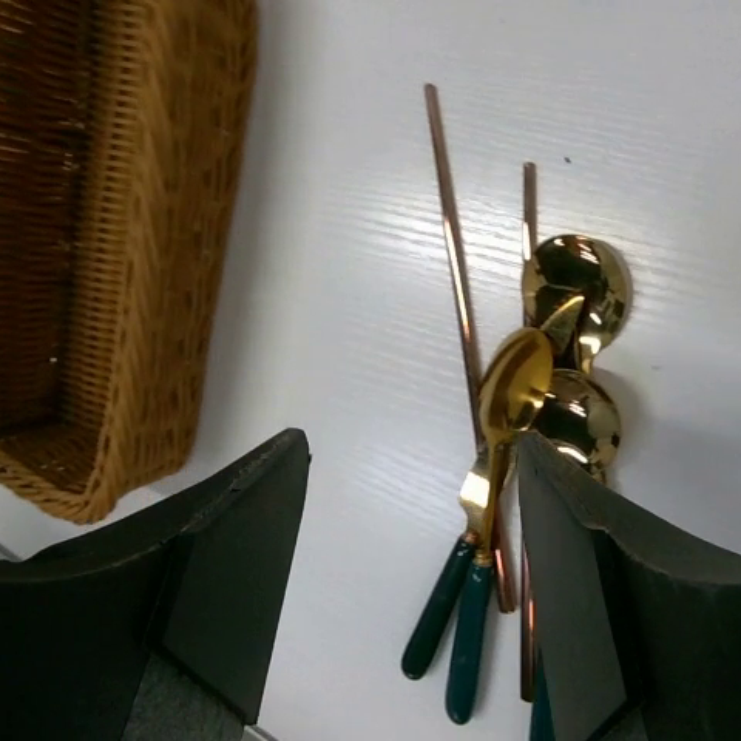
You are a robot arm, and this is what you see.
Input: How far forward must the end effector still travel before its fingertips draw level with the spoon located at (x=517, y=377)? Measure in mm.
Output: 69 millimeters
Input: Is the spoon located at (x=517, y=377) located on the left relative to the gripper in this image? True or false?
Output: False
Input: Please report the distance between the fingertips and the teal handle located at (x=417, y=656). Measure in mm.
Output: 176 millimeters
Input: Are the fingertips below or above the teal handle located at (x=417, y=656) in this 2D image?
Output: Above
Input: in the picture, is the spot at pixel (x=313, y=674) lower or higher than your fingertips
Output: Lower
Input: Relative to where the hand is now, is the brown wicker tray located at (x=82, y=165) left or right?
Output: Left
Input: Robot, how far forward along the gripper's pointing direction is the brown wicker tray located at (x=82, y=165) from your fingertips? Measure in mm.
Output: 232 millimeters
